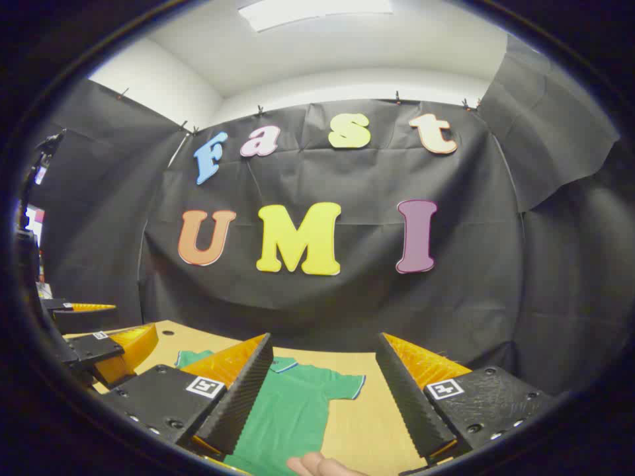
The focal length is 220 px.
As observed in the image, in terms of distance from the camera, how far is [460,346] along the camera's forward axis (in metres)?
0.56

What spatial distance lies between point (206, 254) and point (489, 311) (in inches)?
47.83

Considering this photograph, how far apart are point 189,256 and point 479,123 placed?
5.495ft

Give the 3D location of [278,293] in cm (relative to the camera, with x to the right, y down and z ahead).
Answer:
(-15.5, 24.2, 78.7)

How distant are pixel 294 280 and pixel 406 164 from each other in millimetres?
710

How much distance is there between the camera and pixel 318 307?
2.480ft

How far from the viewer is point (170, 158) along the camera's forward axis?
41.75 inches

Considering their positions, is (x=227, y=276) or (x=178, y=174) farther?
(x=178, y=174)

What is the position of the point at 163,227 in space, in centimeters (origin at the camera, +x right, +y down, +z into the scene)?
(-82.7, -7.3, 91.3)

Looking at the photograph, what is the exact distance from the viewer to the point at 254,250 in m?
0.84

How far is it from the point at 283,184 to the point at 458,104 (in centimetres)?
116.6

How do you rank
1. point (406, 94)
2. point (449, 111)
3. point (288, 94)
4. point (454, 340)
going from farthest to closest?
point (288, 94) > point (406, 94) > point (449, 111) > point (454, 340)

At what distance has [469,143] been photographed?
0.70m

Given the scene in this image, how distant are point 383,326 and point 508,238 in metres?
0.65

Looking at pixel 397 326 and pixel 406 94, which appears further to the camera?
pixel 406 94

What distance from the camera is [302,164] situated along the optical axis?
895 millimetres

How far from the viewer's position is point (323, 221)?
0.81 metres

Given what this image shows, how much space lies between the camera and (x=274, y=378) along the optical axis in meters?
0.46

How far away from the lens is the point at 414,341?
2.177 ft

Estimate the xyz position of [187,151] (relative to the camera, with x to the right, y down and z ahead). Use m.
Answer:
(-0.867, -0.652, 1.096)

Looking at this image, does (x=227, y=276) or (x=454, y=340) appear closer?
(x=454, y=340)

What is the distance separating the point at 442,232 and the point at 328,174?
20.95 inches

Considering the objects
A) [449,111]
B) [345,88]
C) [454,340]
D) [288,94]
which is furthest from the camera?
[288,94]
